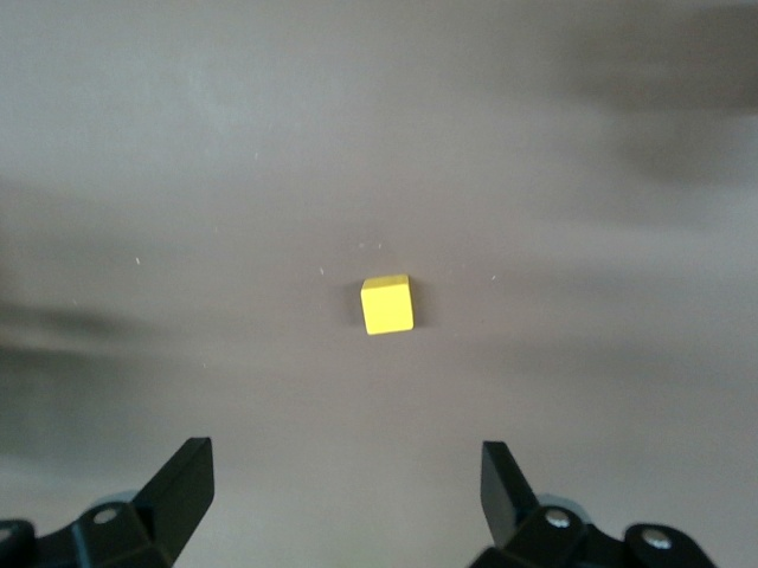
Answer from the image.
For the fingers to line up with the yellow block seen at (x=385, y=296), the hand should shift seventeen millimetres right.
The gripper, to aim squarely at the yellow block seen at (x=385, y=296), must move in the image up.
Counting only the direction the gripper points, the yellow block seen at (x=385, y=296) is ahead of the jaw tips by three hundred fourteen millimetres.
